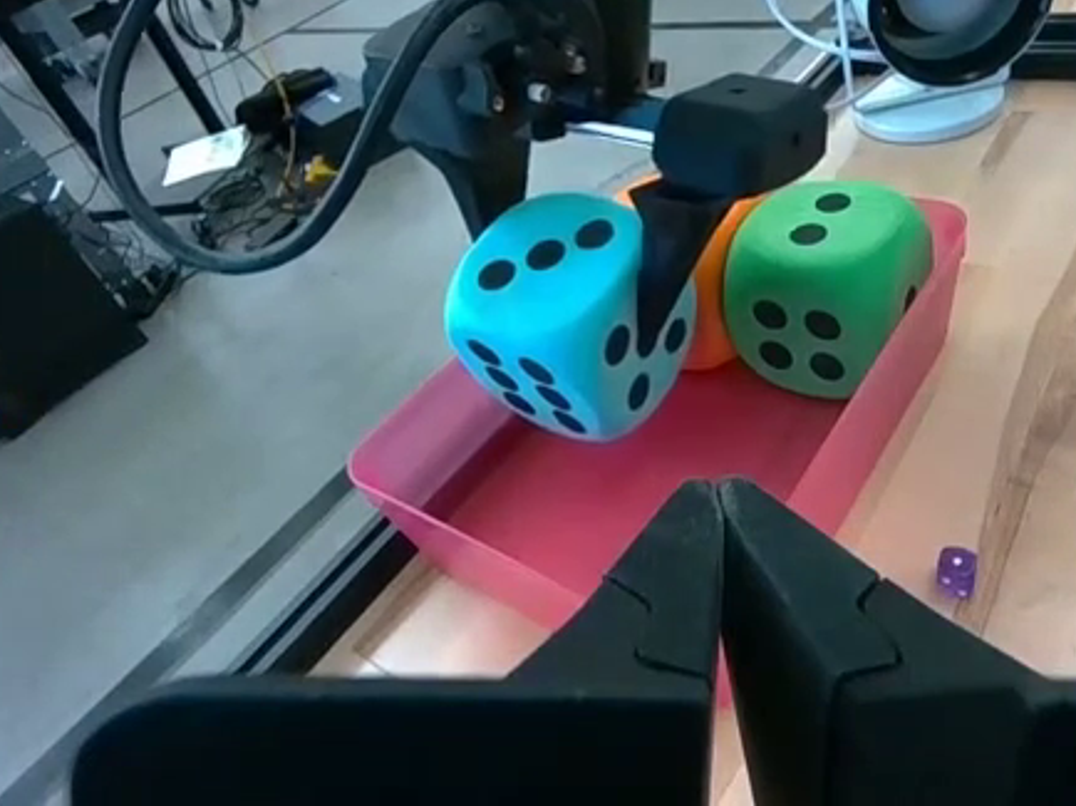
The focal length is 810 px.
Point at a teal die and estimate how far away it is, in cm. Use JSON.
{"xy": [541, 301], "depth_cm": 30.7}
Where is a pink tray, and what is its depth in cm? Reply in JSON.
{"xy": [519, 504], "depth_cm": 38.9}
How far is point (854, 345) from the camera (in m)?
0.358
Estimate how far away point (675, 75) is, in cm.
291.0
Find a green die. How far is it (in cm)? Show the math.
Pixel: (831, 249)
Opposite edges: (758, 370), (877, 187)
Apparent span = sqrt((877 - 758)**2 + (370 - 187)**2) = 218 px
Physical span ~ 10.2 cm
Distance = focal length * physical span / apparent span = 810 * 10.2 / 218 = 37.9 cm
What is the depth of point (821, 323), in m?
0.358
